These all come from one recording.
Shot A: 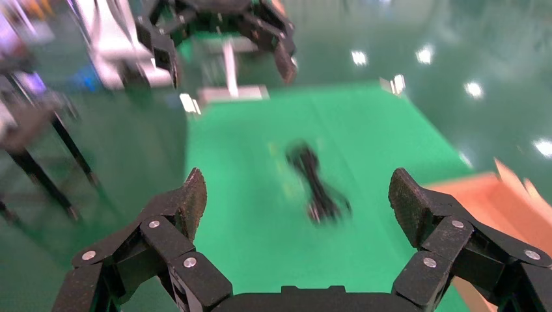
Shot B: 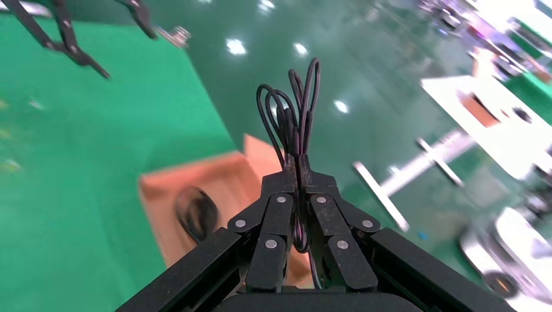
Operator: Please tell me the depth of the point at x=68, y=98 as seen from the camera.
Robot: 0.470 m.
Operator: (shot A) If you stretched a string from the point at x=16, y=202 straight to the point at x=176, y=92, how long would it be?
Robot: 1.167 m.
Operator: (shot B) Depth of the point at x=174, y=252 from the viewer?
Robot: 0.399 m.
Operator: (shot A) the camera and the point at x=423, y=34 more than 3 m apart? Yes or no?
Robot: No.
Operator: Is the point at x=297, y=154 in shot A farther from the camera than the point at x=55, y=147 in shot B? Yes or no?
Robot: Yes.
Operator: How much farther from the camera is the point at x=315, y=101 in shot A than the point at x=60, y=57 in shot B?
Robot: 0.238 m.
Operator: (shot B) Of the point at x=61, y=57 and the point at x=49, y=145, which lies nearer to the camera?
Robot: The point at x=49, y=145.
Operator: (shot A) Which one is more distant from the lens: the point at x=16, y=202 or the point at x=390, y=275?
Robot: The point at x=16, y=202.
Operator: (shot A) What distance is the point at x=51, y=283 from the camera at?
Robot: 1.118 m.
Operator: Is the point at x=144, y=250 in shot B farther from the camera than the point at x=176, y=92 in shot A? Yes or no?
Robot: No.
